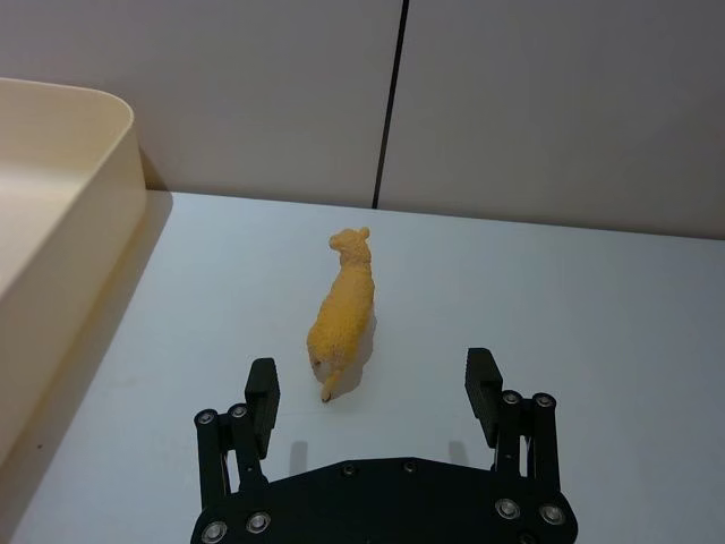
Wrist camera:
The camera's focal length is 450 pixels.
Input: what is distance of the yellow toy animal at [342, 312] to the camera
Output: Depth: 24.1 cm.
Input: Tell me the distance from the viewpoint to the box wall at [57, 227].
Output: I'd estimate 22.1 cm.
Input: In this image, is the spot at [620, 31] over 48 cm away from the camera?
Output: no
Input: Give me the range from the camera to the spot at [267, 223].
Output: I'd say 36.5 cm.
Input: Between the spot at [515, 149] and the spot at [165, 495], which is nearer the lens?
Output: The spot at [165, 495], it seems.
